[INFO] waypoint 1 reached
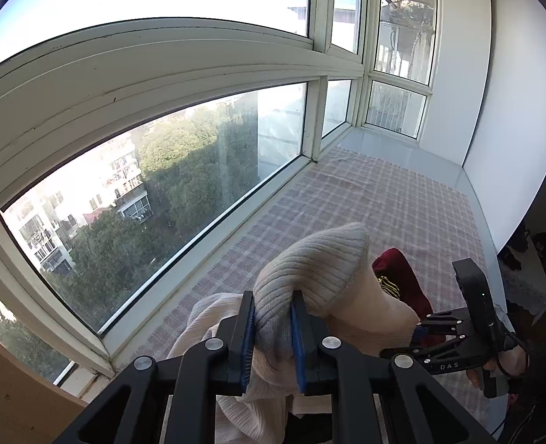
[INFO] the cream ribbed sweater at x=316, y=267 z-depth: 117mm
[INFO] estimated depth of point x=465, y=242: 536mm
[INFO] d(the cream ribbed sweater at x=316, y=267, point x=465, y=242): 698mm
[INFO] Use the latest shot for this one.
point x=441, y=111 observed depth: 982mm
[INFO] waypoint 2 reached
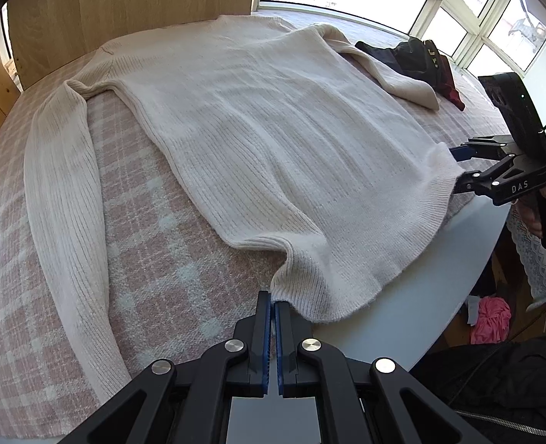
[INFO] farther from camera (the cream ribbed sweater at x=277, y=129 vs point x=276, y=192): The cream ribbed sweater at x=277, y=129
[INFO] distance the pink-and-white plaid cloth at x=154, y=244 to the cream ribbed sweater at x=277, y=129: 138mm
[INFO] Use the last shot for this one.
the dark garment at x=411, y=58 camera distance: 325mm
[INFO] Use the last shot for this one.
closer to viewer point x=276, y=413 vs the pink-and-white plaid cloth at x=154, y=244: Point x=276, y=413
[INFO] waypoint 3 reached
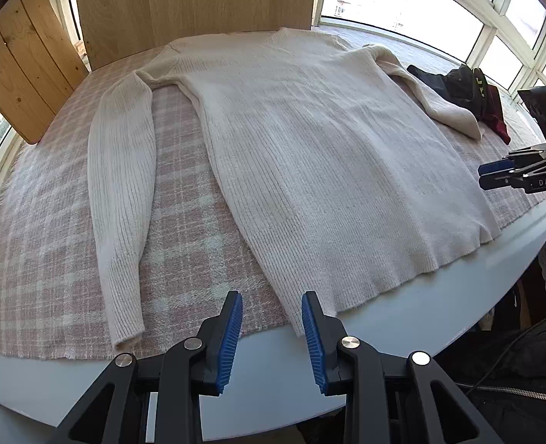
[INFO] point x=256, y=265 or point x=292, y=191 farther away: Point x=292, y=191
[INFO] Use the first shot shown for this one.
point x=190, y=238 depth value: 471mm
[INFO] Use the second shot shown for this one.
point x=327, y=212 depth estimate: 168mm
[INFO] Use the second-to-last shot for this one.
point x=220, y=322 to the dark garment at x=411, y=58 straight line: 533mm
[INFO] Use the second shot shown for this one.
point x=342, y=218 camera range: 169mm
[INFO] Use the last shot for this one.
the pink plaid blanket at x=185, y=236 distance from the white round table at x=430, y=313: 209mm
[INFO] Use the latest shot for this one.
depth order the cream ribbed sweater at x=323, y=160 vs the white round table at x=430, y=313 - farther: The cream ribbed sweater
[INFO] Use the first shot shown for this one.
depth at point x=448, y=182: 849mm
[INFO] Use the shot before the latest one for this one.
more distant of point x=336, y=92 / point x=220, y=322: Point x=336, y=92
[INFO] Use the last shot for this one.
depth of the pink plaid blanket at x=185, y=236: 171mm
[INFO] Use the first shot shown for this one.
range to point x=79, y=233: 240mm
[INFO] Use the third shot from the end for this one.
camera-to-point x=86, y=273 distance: 262mm
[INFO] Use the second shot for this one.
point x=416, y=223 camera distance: 168mm
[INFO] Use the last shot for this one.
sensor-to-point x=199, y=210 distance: 182mm
